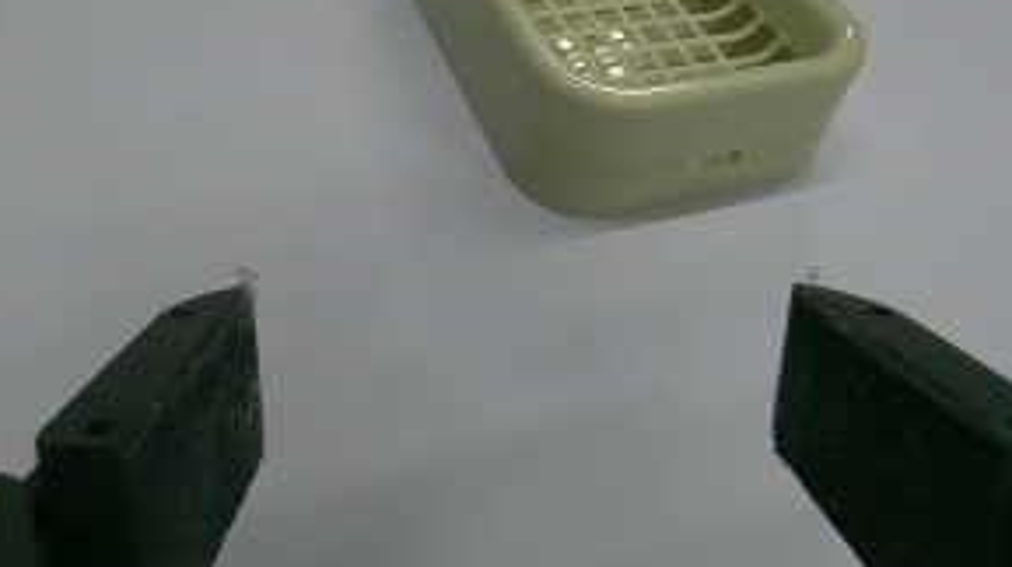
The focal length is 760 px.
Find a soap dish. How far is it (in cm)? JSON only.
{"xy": [656, 50], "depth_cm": 19.4}
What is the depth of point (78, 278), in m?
0.159
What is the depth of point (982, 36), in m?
0.239
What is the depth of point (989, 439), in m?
0.067
